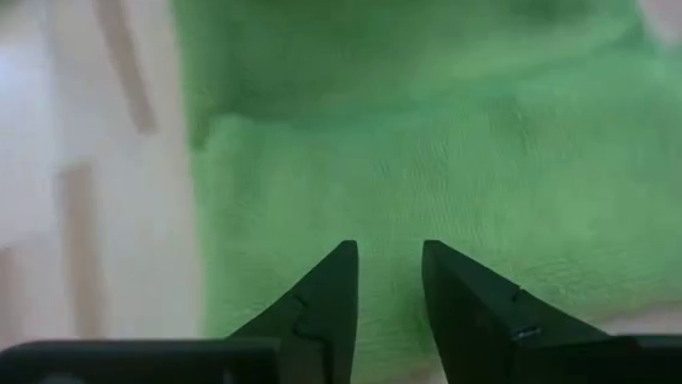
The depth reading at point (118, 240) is one hundred fifty millimetres.
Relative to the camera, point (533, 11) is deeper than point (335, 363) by one hundred three millimetres.
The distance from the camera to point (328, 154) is one hundred fifty-two millimetres.
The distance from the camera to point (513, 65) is one hundred sixty-one millimetres.
